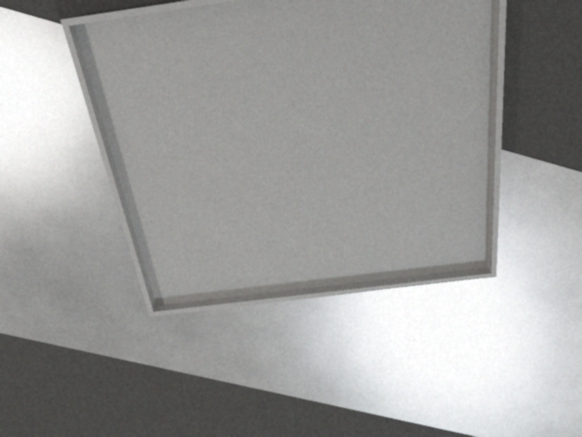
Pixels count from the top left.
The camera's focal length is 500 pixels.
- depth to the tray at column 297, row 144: 27.1 centimetres
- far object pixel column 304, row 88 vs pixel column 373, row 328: pixel column 373, row 328
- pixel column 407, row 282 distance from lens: 29.8 centimetres
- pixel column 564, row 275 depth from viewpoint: 30.7 centimetres
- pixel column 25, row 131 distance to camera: 27.2 centimetres
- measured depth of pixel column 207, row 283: 30.7 centimetres
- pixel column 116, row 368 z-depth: 33.9 centimetres
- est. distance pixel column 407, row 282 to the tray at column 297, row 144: 10.6 centimetres
